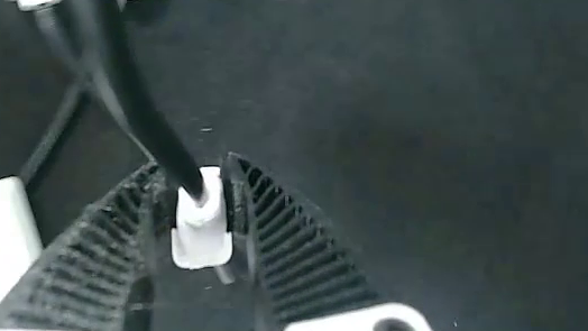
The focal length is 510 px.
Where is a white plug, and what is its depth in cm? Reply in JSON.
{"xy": [202, 242], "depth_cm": 12.5}
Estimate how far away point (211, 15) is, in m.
0.208
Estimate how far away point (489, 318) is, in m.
0.208
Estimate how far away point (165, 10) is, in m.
0.208
